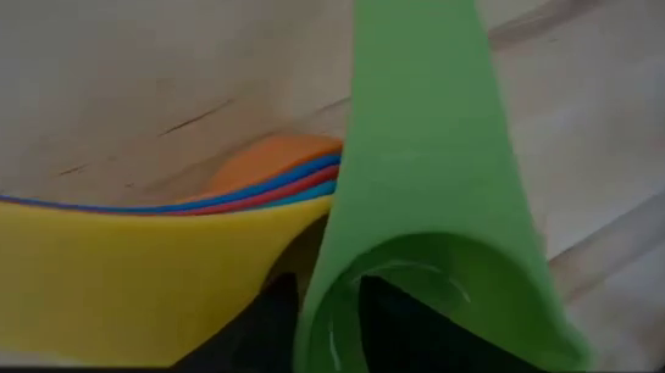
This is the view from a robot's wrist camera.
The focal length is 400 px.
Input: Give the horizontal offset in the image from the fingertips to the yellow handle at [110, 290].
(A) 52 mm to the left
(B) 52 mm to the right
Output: A
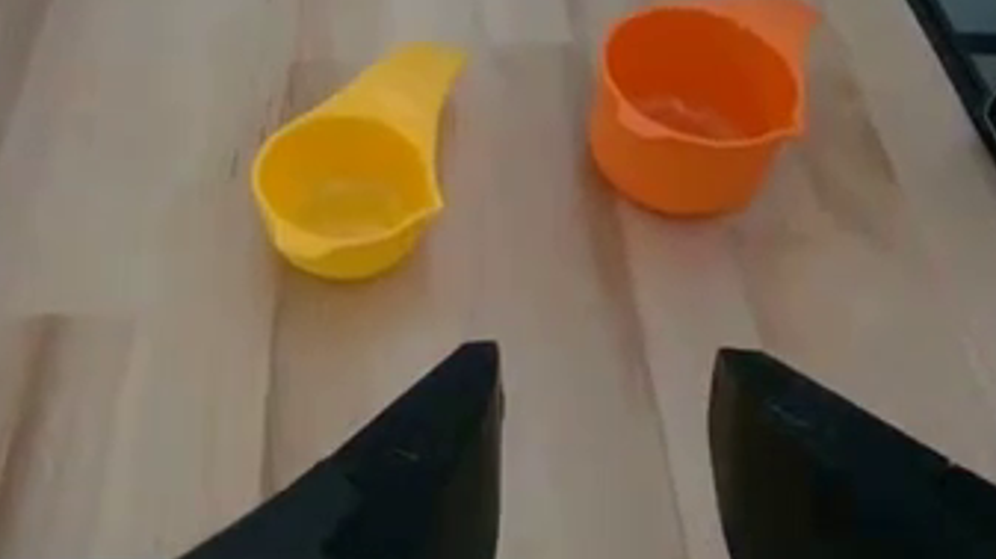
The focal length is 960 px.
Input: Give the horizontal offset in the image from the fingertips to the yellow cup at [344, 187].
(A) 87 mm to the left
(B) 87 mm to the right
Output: A
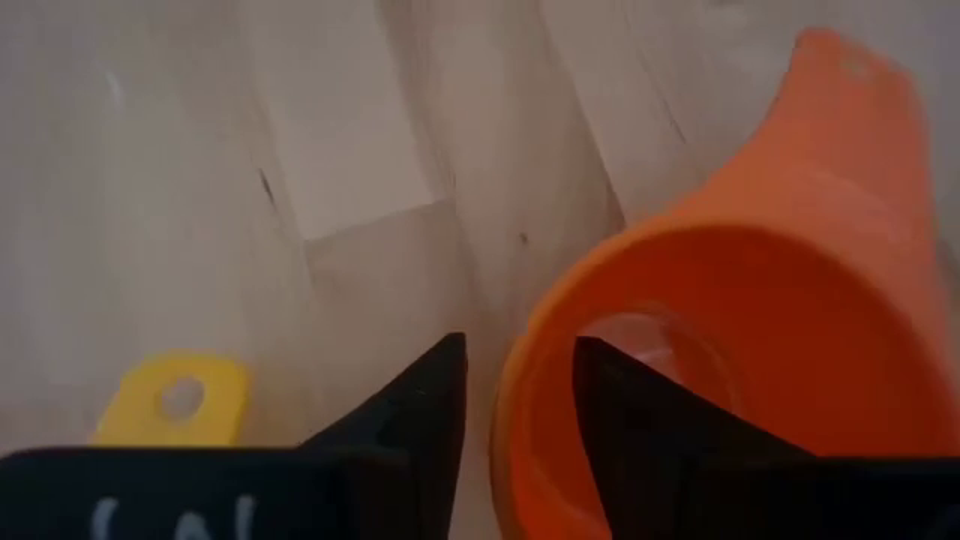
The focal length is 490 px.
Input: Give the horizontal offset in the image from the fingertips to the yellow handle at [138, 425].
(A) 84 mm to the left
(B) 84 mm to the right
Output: A
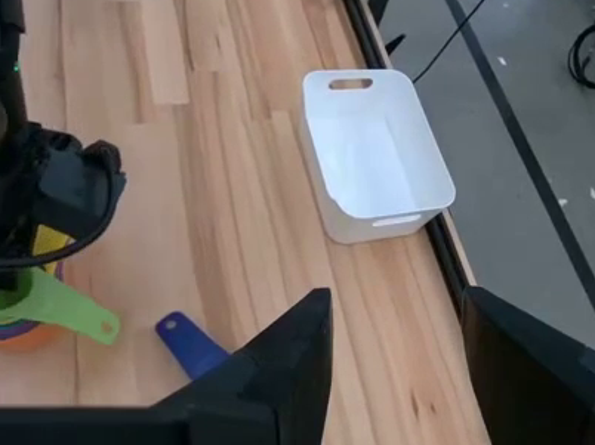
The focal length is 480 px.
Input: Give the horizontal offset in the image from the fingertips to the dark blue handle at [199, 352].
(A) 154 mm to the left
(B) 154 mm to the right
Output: A
